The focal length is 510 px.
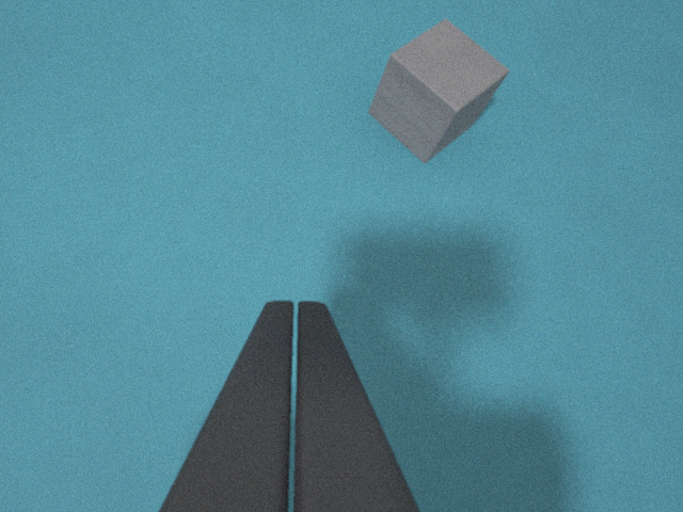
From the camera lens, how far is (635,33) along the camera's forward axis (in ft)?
1.09

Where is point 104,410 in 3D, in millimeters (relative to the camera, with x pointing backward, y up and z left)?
(-178, -55, 85)

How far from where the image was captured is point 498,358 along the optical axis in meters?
0.22

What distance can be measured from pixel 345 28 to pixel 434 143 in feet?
0.31

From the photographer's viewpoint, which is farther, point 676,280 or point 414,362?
point 676,280

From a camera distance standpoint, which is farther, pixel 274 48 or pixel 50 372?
pixel 274 48

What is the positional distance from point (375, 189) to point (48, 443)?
16.7cm

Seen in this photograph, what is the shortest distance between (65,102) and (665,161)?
1.004 ft

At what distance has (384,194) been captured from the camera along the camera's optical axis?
0.796 feet

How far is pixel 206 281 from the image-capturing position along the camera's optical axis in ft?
0.68

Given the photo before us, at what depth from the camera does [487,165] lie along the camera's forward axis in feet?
0.86

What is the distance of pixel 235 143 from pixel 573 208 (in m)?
0.17

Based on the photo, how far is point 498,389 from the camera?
0.702ft

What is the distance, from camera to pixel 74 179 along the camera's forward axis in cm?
21.2

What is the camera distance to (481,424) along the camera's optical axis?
0.677 feet

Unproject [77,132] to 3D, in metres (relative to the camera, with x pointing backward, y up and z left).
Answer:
(-0.222, 0.055, 0.118)

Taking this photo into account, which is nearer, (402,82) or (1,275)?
(1,275)
